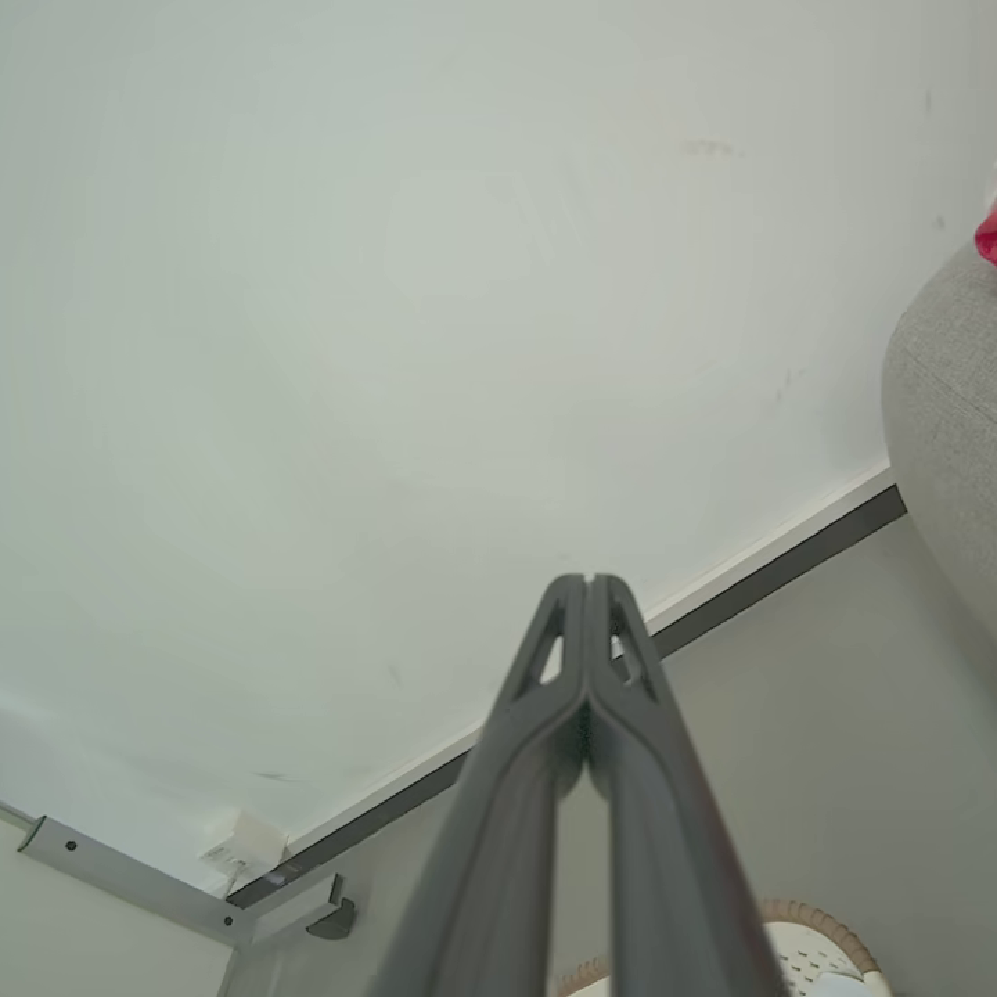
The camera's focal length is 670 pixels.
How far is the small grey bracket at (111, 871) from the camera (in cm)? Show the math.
True size ≈ 30.5 cm
Opposite edges: (31, 833), (253, 938)
Size in the image = √((253 − 31)² + (938 − 833)²) = 246 px
Depth = focal length × true size ÷ size in the image = 670 × 30.5 ÷ 246 = 83.1 cm
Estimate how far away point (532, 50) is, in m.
0.500
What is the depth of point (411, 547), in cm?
74.4
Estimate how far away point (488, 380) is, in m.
0.642
